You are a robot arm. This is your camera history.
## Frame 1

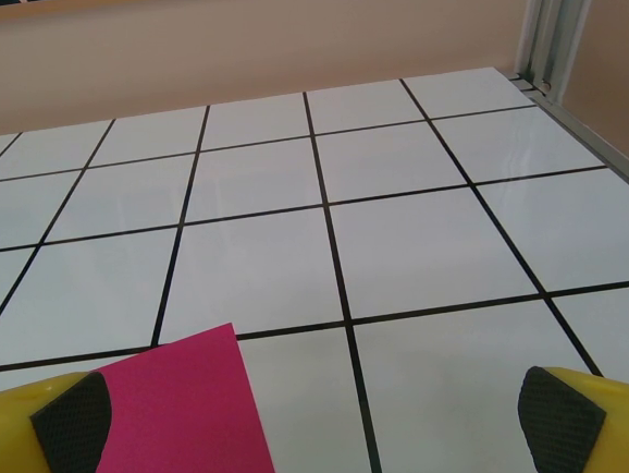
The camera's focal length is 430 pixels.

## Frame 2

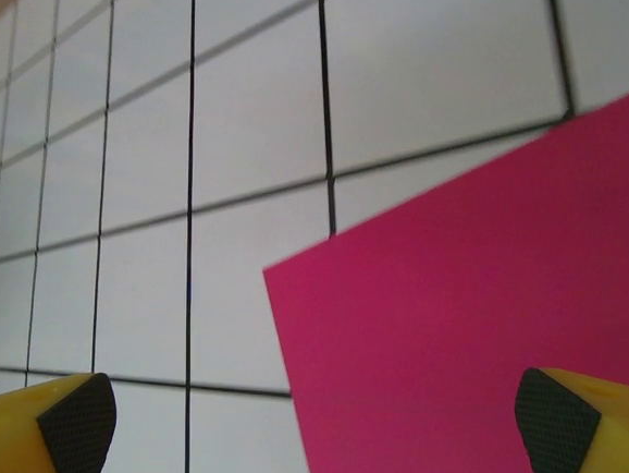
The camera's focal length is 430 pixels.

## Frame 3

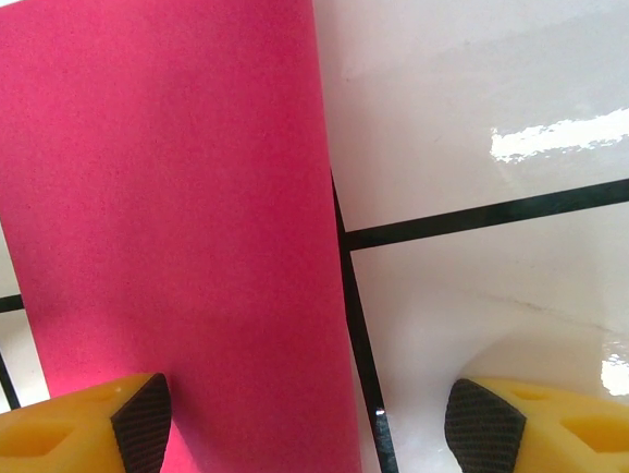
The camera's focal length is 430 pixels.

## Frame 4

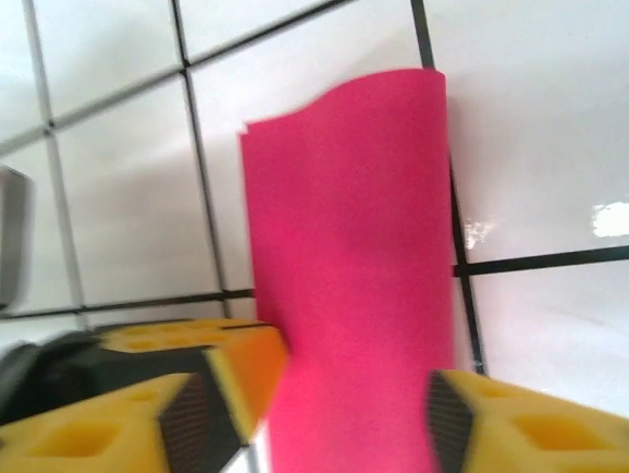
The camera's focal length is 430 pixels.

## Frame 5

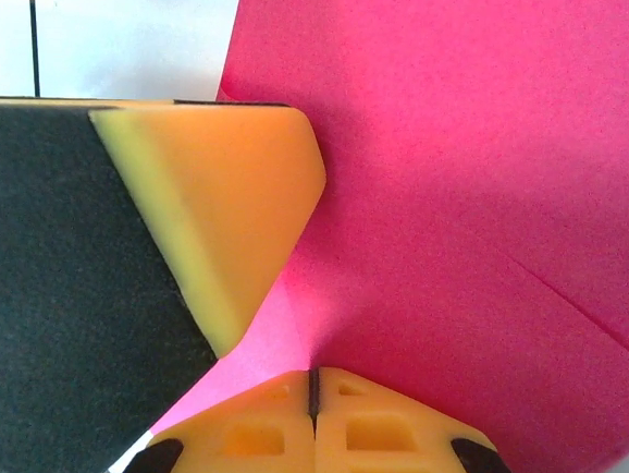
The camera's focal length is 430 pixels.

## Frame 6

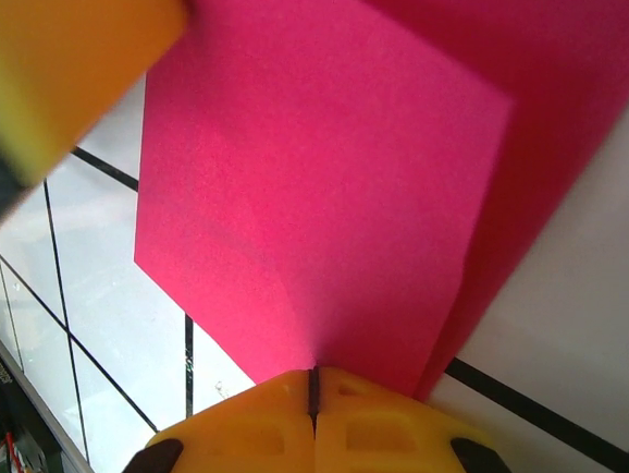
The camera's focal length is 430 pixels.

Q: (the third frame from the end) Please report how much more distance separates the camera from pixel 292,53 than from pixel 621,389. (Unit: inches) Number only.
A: 1.4
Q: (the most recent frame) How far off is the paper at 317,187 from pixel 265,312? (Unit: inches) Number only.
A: 1.4
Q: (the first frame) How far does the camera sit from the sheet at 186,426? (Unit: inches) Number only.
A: 7.3
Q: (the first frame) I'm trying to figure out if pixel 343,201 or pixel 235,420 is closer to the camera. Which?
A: pixel 235,420
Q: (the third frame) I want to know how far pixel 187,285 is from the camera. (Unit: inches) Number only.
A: 3.8
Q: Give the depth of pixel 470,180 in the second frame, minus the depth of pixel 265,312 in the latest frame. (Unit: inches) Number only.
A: 2.7
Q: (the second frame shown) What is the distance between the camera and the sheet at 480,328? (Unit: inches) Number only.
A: 6.2
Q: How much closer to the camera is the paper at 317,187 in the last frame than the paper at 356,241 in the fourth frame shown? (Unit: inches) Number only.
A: 2.7
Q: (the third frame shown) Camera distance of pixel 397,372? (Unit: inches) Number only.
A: 3.6
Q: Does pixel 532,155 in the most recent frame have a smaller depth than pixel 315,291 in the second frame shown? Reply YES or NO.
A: YES
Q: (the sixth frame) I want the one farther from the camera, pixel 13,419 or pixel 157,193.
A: pixel 13,419
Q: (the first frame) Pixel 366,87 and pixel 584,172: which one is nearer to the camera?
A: pixel 584,172
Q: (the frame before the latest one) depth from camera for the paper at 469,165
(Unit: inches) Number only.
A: 2.6
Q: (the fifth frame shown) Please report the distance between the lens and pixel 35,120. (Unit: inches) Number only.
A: 1.6
